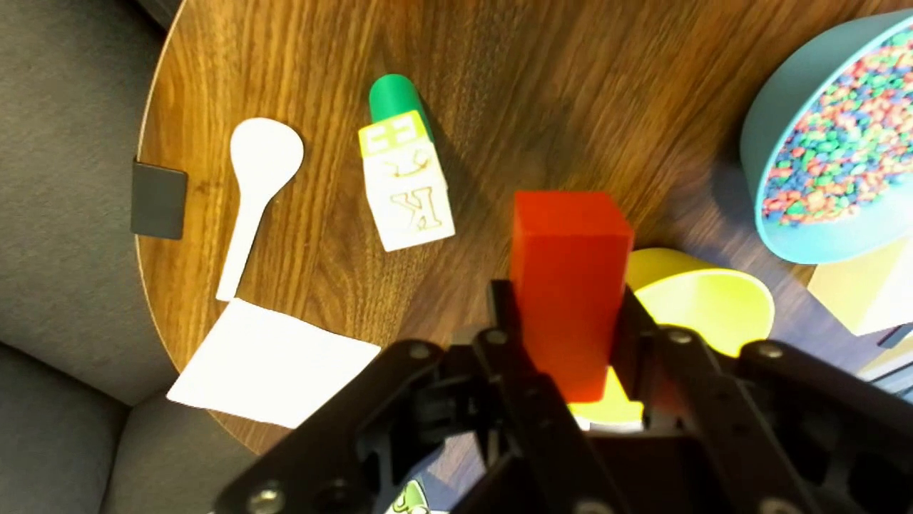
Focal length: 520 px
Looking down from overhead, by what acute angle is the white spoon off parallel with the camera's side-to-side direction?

71 degrees

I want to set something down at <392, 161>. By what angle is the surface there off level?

89 degrees

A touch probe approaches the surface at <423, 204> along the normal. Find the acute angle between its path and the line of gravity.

16 degrees

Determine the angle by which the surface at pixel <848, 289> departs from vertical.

6 degrees

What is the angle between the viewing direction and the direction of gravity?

41 degrees

